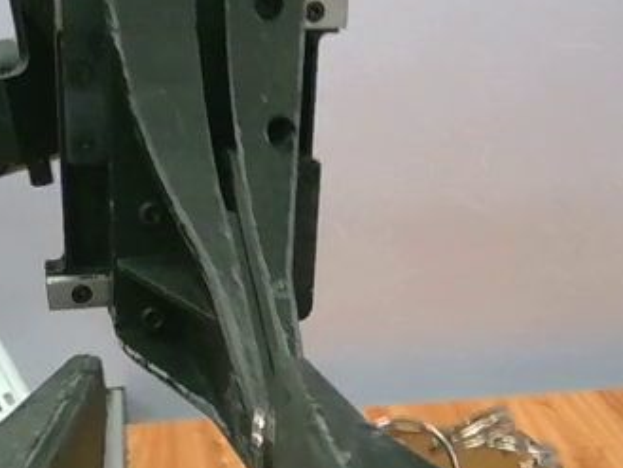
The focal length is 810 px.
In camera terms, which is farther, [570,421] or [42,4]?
[570,421]

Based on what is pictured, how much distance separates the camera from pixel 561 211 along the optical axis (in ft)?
2.81

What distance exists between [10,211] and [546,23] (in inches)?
20.25

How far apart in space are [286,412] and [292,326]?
5.7cm

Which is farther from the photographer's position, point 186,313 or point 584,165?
point 584,165

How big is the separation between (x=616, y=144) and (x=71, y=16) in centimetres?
72.7

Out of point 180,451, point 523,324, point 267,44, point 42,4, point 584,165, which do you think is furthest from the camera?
point 523,324

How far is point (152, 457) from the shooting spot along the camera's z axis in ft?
2.47

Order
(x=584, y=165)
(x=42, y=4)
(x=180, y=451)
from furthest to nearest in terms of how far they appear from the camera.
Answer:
(x=584, y=165) > (x=180, y=451) > (x=42, y=4)

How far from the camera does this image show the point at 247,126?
0.646ft

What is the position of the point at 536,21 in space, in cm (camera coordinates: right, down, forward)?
(19.5, -18.6, 76.7)

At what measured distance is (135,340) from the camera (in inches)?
8.63

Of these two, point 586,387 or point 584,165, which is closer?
point 584,165

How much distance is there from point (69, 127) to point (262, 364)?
0.277 feet

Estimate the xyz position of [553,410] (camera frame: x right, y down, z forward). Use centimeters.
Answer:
(24.2, 18.1, 86.3)

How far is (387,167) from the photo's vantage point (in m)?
0.80

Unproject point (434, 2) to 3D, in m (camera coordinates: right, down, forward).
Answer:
(0.102, -0.199, 0.740)

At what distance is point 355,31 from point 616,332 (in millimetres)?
456

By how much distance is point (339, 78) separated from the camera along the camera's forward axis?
2.457 feet

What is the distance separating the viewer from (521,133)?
0.81 metres

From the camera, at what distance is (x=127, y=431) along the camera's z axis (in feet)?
2.57

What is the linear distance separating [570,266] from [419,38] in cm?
30.1

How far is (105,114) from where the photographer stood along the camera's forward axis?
209 mm
